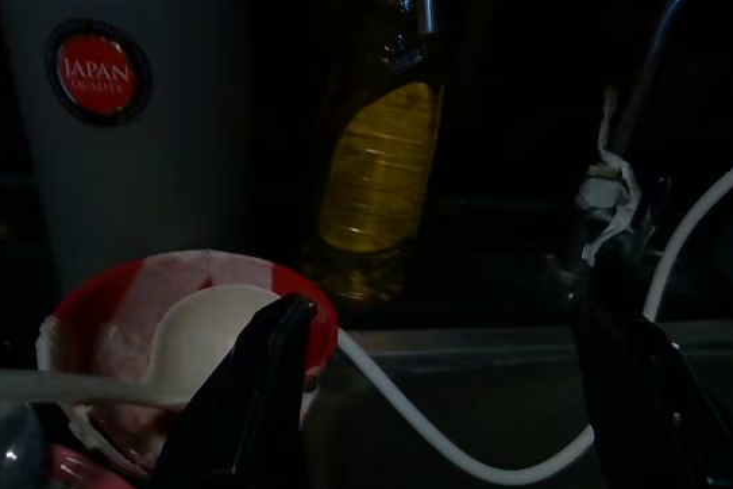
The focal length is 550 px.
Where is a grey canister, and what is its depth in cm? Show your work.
Location: (115, 88)
Edges: (19, 102), (244, 52)
Size in pixels = sqrt((244 - 19)^2 + (102 - 52)^2) = 230 px
Real size: about 11.9 cm
Depth = focal length * real size / size in pixels = 550 * 11.9 / 230 = 28.5 cm
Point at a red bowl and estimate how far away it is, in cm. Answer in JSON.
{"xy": [122, 328], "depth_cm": 28.1}
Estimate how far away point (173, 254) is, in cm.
29.6
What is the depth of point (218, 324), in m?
0.29
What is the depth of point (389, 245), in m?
0.43
